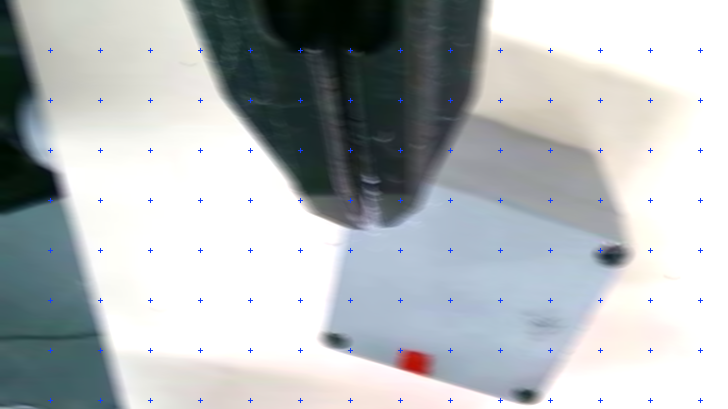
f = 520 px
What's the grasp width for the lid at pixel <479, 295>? Approximately 2.9 in.
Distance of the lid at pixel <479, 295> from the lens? Approximately 5.9 in.
